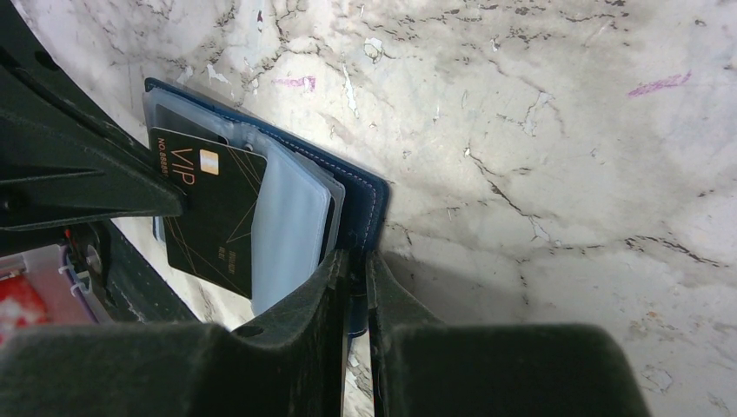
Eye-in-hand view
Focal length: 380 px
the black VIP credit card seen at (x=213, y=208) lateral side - Left.
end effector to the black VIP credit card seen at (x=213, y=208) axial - 4cm.
